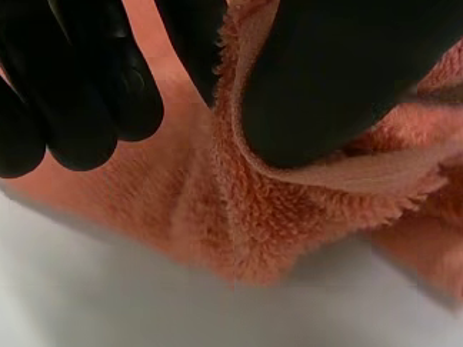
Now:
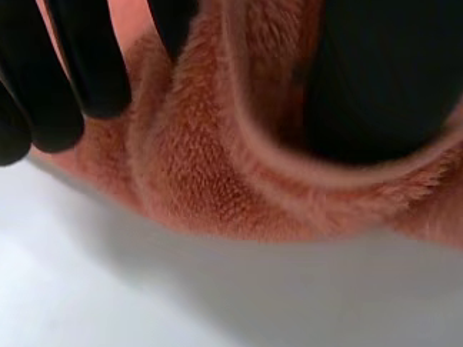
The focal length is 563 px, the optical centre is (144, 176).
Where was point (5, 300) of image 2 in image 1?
out of view
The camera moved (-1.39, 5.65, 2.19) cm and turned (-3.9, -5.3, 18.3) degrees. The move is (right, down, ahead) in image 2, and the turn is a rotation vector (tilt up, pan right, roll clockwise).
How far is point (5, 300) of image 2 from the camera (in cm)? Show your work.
In image 1: out of view, so can't triangulate
Estimated depth ~ 21.9 cm
